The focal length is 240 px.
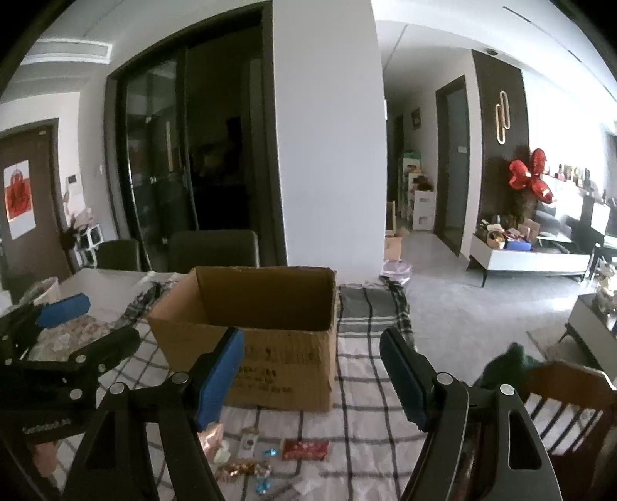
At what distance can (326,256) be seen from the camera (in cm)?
144.4

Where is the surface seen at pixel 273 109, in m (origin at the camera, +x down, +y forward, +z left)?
(-0.857, 1.092, 0.213)

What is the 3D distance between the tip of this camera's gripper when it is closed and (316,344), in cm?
9.6

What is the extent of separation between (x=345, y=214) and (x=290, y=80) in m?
0.841

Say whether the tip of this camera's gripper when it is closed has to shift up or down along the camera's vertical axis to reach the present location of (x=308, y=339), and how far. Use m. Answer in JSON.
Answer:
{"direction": "down", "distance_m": 0.032}

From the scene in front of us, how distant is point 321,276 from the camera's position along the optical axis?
34.5cm

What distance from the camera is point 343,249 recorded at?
4.631ft

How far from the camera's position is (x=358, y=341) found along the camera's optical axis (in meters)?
0.405

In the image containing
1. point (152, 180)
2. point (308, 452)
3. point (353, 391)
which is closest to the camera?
point (308, 452)

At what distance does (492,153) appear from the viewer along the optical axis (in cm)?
157.4

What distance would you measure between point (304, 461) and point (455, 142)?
3.249m

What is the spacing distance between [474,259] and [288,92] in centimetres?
214.7

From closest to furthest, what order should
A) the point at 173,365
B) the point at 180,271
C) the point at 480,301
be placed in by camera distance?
the point at 173,365 → the point at 180,271 → the point at 480,301

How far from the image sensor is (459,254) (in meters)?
2.351

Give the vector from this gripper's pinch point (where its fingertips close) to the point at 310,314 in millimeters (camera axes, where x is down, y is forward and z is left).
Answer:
(42, 245, 5)

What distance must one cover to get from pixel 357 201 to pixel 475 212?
151.3 cm

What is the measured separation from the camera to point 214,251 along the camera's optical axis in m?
0.718

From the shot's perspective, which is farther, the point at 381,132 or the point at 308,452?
the point at 381,132

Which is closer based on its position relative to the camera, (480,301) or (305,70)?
(305,70)

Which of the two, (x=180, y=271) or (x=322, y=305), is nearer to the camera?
(x=322, y=305)

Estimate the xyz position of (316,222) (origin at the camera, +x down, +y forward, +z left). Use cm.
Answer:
(-24.5, 135.6, -2.1)

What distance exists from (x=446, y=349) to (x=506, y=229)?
144.3 cm

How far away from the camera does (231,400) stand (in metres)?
0.288

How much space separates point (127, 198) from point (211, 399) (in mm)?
2195

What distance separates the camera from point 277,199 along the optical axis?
4.359ft

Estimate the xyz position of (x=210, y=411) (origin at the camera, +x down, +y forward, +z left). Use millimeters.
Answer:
(53, 69, 37)

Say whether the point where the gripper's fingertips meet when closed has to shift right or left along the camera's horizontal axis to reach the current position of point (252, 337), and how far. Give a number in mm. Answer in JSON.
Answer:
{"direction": "left", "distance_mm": 60}
